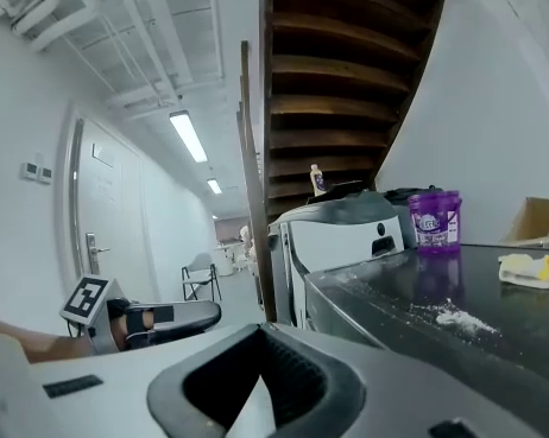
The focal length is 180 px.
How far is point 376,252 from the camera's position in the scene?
0.661m

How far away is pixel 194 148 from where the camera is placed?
2272mm

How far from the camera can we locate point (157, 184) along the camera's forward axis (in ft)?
7.078

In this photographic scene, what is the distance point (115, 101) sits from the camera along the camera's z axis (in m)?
1.122

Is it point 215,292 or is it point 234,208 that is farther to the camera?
point 234,208

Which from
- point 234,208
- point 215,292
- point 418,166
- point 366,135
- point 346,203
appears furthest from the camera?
point 234,208

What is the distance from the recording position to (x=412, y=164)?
1.366m

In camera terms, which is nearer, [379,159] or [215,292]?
[379,159]

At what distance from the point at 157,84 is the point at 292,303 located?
193.5cm

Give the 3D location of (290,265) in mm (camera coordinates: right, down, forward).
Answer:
(80, 225, 857)

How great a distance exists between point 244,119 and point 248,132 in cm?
13.7

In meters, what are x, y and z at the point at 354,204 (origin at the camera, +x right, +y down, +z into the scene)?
(0.319, -0.060, 0.695)

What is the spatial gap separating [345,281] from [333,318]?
0.118m

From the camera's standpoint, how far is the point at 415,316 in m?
0.179

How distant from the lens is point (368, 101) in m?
1.308

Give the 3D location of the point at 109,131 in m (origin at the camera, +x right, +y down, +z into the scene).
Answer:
(-1.425, -0.829, 1.163)

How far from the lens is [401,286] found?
0.913 ft

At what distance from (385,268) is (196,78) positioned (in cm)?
184.4

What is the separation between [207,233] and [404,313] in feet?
13.685

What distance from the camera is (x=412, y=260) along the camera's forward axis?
0.415 m

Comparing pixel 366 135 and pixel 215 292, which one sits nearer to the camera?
pixel 366 135

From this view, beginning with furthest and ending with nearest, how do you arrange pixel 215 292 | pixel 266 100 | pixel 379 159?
pixel 215 292, pixel 379 159, pixel 266 100

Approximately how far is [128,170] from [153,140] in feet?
3.034
